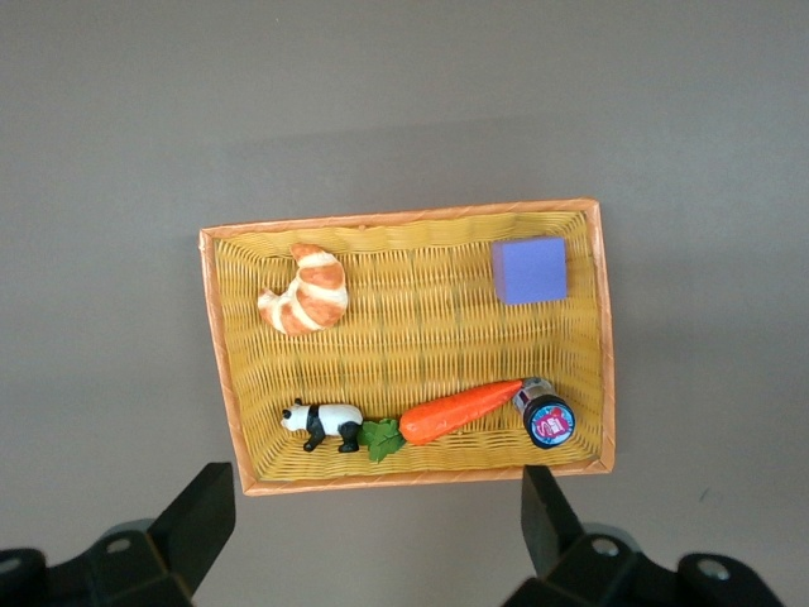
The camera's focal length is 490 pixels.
Question: Would you mind estimating how wide the purple cube is?
A) 1.5 centimeters B) 7.1 centimeters C) 0.7 centimeters D) 3.3 centimeters
Answer: B

Question: I'm about to grab the carrot. How wide is it?
A) 5.3 centimeters B) 3.4 centimeters C) 2.2 centimeters
Answer: B

Question: What gripper opening do I need for the small bottle?
A) 3.1 centimeters B) 4.4 centimeters
Answer: B

Question: how long is the thing, the carrot
A) 22.5 centimeters B) 36.4 centimeters C) 58.6 centimeters D) 14.0 centimeters
Answer: D

Question: What's the camera depth reading for the small bottle?
A) 23.1 centimeters B) 11.2 centimeters C) 47.6 centimeters D) 5.4 centimeters
Answer: C

